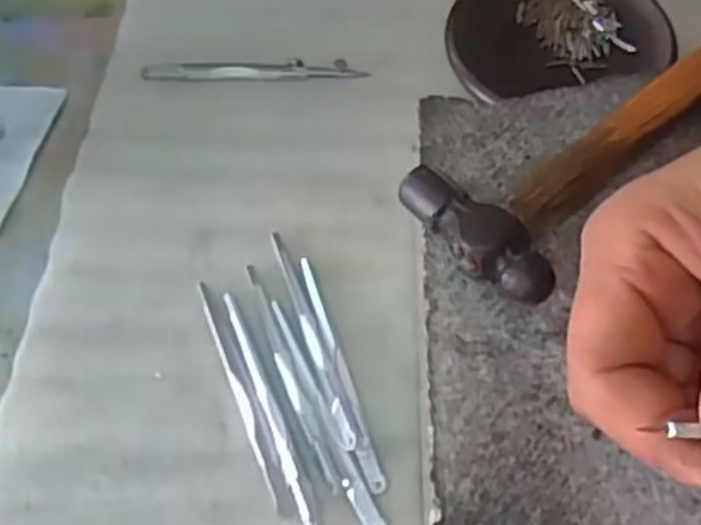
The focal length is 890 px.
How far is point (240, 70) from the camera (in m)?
0.44
